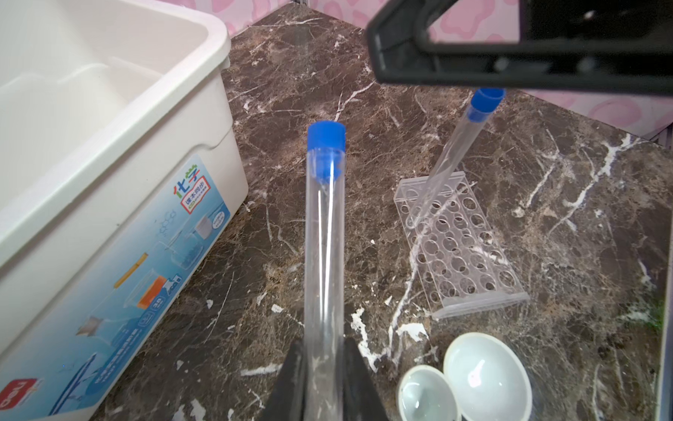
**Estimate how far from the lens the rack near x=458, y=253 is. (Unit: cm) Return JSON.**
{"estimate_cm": 27.9}

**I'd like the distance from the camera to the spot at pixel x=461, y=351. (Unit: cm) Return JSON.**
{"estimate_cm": 21.9}

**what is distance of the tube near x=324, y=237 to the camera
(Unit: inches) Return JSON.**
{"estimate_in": 3.6}

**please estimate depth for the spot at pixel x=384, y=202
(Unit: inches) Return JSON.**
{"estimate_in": 12.2}

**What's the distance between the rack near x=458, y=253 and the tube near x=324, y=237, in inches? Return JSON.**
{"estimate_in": 9.2}

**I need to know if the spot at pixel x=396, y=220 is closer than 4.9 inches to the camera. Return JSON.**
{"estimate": false}

